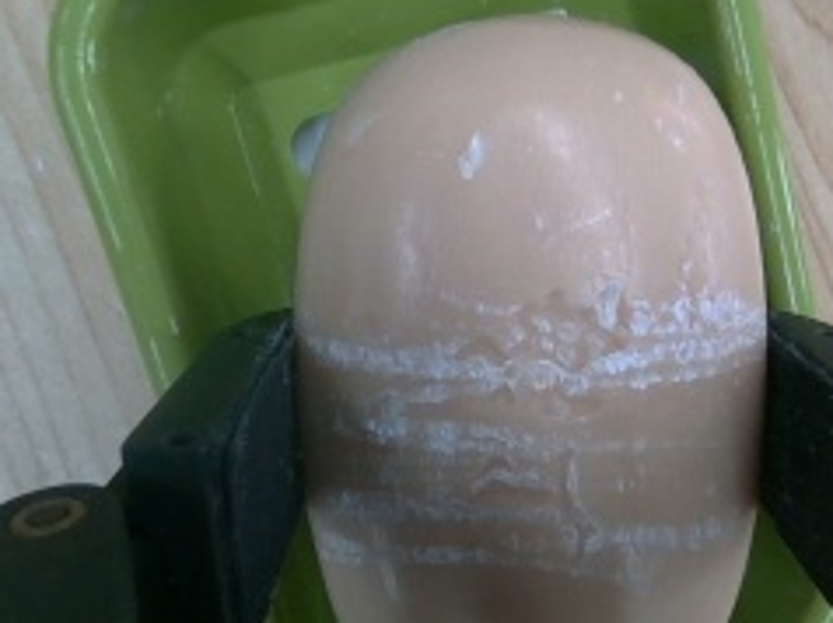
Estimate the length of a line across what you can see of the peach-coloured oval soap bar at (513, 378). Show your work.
Physical size ≈ 4.9 cm
Opposite edges: (299, 378), (761, 378)
Size in pixels = 761 - 299 = 462 px
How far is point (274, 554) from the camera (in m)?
0.08
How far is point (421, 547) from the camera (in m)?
0.08
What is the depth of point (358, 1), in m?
0.12
